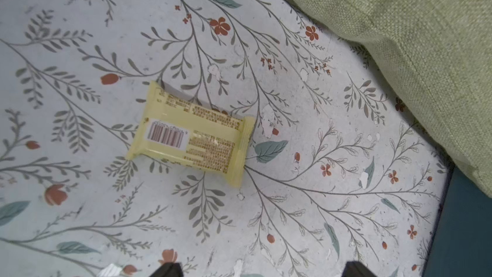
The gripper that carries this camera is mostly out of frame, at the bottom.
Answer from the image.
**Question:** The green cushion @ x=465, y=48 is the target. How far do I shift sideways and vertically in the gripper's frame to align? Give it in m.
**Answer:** right 0.120 m, then up 0.091 m

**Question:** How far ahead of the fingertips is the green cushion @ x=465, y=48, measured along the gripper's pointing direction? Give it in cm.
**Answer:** 7.2 cm

